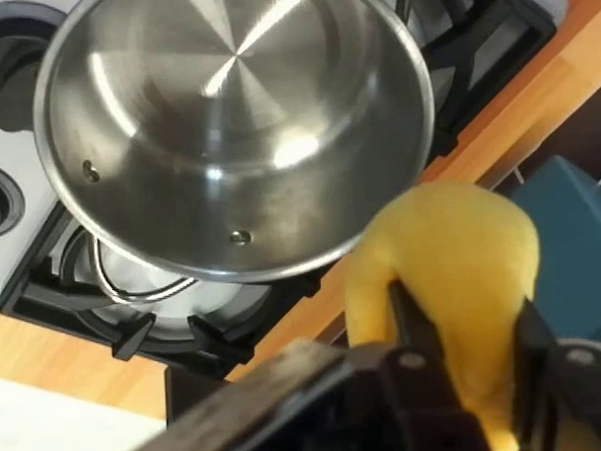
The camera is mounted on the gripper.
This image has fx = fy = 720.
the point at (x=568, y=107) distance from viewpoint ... 0.359 m
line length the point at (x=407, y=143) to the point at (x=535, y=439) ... 0.146 m
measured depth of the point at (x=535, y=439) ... 0.135 m
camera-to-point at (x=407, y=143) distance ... 0.263 m
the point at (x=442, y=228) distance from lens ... 0.161 m
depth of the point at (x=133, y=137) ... 0.287 m
